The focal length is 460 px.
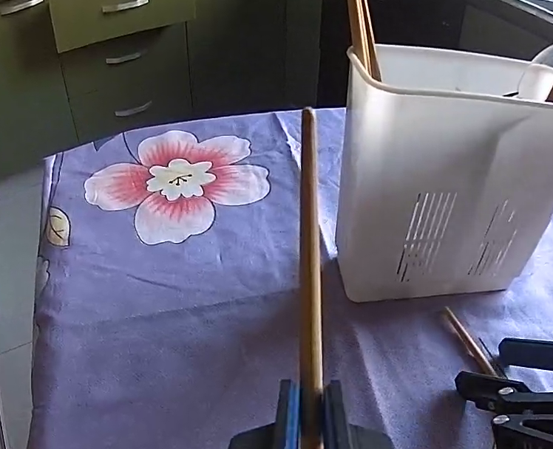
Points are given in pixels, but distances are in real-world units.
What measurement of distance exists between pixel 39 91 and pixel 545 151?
5.355ft

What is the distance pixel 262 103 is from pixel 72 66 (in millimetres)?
826

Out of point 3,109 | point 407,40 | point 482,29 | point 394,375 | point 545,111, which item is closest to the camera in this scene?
point 545,111

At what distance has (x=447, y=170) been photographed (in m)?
0.226

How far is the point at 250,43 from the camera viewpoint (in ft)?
5.621

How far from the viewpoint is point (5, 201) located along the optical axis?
159.7cm

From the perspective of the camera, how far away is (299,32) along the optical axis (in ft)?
5.397

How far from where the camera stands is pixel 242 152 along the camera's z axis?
0.443 metres

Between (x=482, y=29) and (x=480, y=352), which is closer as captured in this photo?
(x=480, y=352)

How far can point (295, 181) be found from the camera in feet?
1.333

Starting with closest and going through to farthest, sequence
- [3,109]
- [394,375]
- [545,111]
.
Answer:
[545,111]
[394,375]
[3,109]

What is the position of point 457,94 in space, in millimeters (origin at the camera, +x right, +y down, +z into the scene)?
(83, -63, 195)

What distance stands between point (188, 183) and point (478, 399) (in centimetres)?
29.8

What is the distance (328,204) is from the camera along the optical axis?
380mm

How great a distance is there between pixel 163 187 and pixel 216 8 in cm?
138.5

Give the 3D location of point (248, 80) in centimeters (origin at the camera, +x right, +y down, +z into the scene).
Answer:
(-12.0, -60.2, 182.5)

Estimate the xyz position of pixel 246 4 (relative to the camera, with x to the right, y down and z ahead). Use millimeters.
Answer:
(-124, -844, 1588)

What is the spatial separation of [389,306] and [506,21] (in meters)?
0.845

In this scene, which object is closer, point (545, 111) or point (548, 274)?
point (545, 111)

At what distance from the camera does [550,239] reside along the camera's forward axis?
1.161 feet

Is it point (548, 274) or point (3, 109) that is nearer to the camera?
point (548, 274)

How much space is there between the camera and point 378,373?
26.0 centimetres
